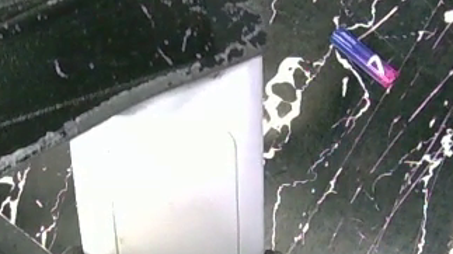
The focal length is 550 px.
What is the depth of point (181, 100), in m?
0.110
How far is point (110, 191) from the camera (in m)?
0.117
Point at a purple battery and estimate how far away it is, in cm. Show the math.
Position in the image: (345, 41)
Opposite edges: (332, 33), (393, 81)
Apparent span = sqrt((393 - 332)**2 + (81 - 33)**2) = 78 px
Real span ~ 4.4 cm
Distance = focal length * real span / apparent span = 550 * 4.4 / 78 = 31.0 cm
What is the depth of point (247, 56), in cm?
10.7
